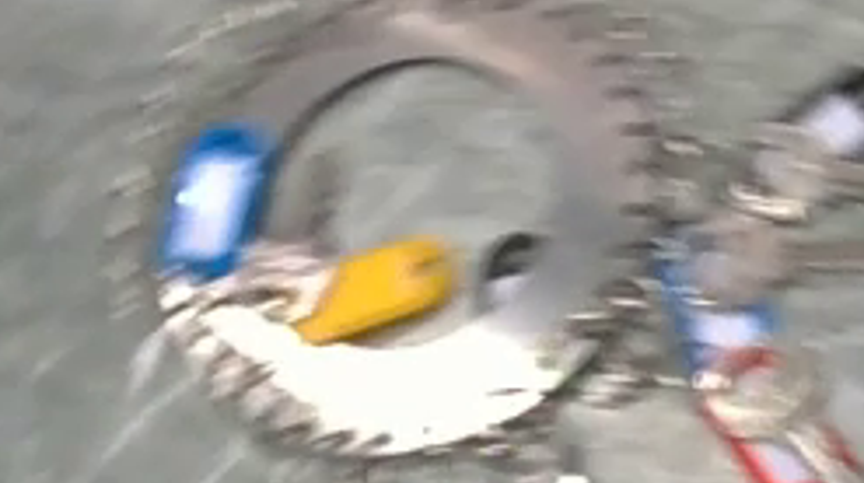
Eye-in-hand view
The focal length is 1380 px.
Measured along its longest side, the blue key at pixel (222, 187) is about 5 centimeters.
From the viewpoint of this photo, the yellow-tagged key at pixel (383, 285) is 36 centimeters away.
